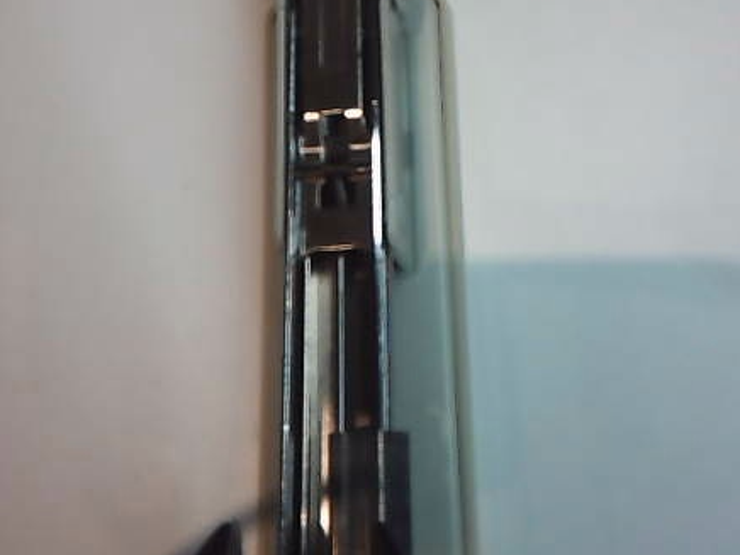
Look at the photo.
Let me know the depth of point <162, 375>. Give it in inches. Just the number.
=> 6.0
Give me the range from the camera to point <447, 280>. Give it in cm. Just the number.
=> 14.8
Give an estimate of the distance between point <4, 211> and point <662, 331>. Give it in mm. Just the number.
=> 135
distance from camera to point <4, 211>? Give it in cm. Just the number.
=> 16.4
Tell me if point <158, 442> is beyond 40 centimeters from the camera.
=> Nope
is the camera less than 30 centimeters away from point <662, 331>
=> Yep
